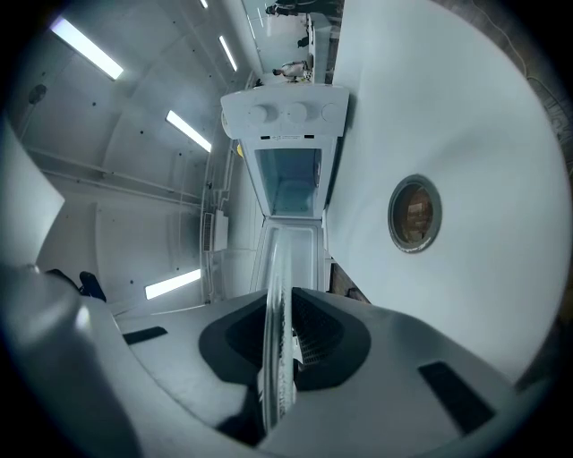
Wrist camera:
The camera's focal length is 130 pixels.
Which is further off, pixel (254, 233) or pixel (300, 255)?
Answer:
pixel (254, 233)
What depth does the camera see pixel (288, 108) at, in inches?
Answer:
roughly 7.5 in
is the camera less than 4 in away from pixel (369, 176)
Answer:
no
Please report the distance between the lens and pixel (241, 267). Answer in inches.
Answer:
roughly 136.6 in
Depth estimate for pixel (375, 301), please. Answer in inches.
Answer:
roughly 5.2 in
What is the depth value of pixel (313, 188), in inches?
Answer:
roughly 25.0 in
